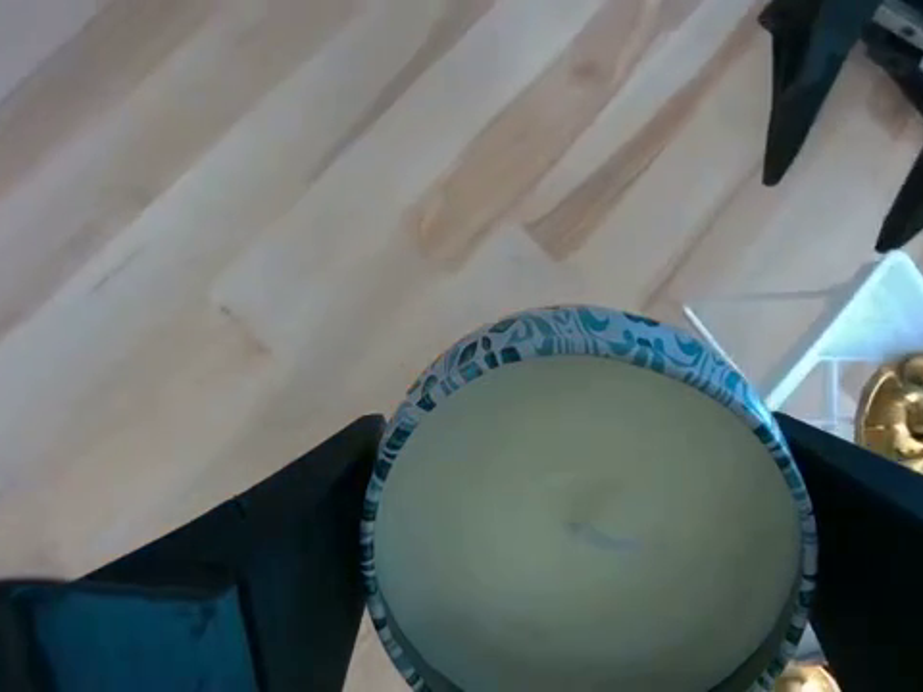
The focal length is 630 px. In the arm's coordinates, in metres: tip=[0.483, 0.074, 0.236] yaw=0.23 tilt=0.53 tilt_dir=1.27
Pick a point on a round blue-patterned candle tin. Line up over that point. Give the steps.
Round blue-patterned candle tin: pixel (585, 510)
Going straight down, the gripper lands at: (584, 451)
Error right in the image ≈ -0.010 m
Error up in the image ≈ -0.006 m
Image right, in the arm's axes = (cos(yaw), sin(yaw)) = (cos(0.23), sin(0.23)) = (0.974, 0.228)
Image up, in the arm's axes = (-sin(yaw), cos(yaw)) = (-0.228, 0.974)
Move = error right × image right + error up × image up = -0.010 × (0.974, 0.228) + (-0.006) × (-0.228, 0.974) = (-0.008, -0.008) m
New position = tip + move = (0.483, 0.074) + (-0.008, -0.008) = (0.475, 0.066) m
Length of the move = √((-0.008)² + (-0.008)²) = 0.011 m
Already lined up (within 0.02 m)? 0.011 < 0.02, so yes
